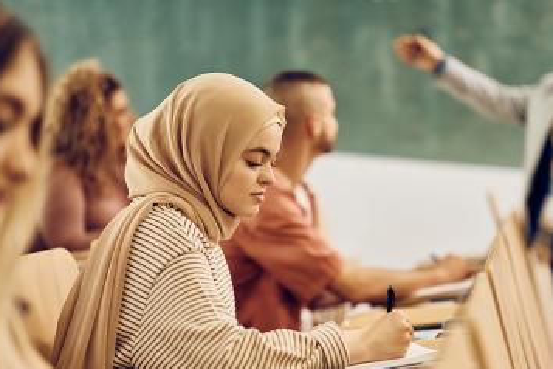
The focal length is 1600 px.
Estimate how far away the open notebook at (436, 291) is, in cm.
478.8
